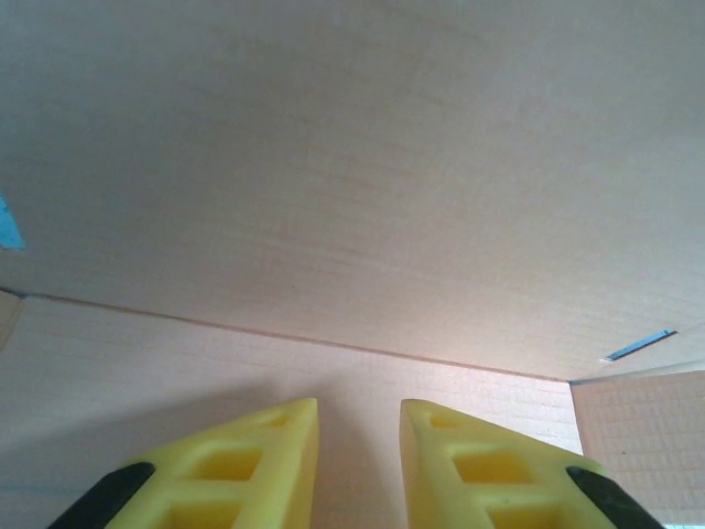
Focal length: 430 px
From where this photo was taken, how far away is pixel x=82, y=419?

3.5 inches, roughly.

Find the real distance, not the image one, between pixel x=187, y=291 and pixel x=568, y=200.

Around 3.1 inches.

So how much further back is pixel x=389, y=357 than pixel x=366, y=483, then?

0.9 inches behind.

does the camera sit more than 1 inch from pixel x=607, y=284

yes

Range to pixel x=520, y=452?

2.6 inches.

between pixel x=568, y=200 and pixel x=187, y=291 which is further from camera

That would be pixel x=187, y=291.

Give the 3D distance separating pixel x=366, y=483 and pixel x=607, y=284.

Just about 2.7 inches.

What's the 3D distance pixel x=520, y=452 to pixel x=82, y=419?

Just about 3.4 inches.

